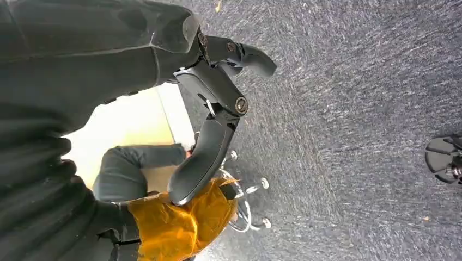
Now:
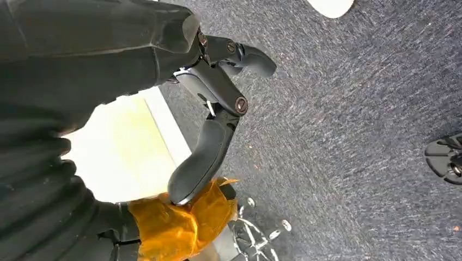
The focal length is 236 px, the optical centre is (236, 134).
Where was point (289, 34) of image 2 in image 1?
out of view
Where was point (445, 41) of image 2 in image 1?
out of view
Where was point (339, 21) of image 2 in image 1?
out of view
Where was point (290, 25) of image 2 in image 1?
out of view
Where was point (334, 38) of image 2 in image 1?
out of view
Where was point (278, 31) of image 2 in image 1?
out of view
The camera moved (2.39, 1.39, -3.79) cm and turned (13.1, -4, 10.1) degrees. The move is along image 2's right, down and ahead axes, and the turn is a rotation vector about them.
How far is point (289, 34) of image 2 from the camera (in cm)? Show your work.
Same point in image 1: out of view, so can't triangulate
Depth by eye ≈ 48.4 cm
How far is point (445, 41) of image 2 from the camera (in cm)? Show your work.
Same point in image 1: out of view, so can't triangulate
Depth by eye ≈ 31.2 cm
